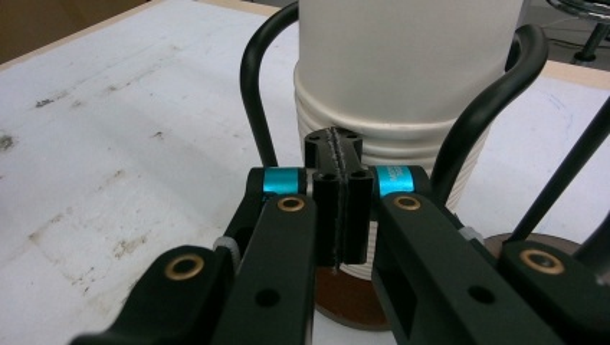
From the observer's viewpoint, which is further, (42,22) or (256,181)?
(42,22)

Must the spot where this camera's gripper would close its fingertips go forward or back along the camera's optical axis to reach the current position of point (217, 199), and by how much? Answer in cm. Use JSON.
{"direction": "forward", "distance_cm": 11.5}

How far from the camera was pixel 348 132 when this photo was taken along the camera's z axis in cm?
9.1

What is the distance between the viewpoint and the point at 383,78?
0.283ft

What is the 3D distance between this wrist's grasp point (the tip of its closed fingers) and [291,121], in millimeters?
177

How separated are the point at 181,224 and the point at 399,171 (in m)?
0.176

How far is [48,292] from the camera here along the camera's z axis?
18.9cm

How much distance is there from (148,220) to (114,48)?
0.325 m

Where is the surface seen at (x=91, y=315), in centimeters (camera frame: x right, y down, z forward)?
(-12.2, 8.2, 17.7)

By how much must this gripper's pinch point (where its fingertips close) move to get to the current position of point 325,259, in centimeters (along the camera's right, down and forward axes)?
(-0.3, 1.7, -2.7)

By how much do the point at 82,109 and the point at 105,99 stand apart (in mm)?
24

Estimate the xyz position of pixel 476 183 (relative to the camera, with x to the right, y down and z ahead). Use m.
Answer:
(0.119, 0.008, 0.215)

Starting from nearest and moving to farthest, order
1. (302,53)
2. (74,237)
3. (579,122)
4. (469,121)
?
(469,121) < (302,53) < (74,237) < (579,122)

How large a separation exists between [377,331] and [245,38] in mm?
373

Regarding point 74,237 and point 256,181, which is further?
point 74,237

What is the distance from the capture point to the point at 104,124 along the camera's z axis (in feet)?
0.995

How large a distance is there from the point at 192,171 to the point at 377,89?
0.195 m

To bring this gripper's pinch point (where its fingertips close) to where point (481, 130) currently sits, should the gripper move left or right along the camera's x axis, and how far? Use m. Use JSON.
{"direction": "right", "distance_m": 0.032}

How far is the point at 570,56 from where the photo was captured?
56.53 inches

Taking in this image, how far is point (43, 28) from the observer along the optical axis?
56.16 inches

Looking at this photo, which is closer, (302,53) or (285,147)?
(302,53)

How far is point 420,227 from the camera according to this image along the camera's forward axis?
0.202ft

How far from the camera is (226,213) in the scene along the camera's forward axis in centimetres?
21.7

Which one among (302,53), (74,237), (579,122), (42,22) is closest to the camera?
(302,53)

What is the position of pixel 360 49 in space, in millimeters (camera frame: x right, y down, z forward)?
(15, -33, 84)

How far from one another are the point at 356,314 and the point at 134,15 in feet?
1.845

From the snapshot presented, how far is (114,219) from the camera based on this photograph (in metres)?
0.223
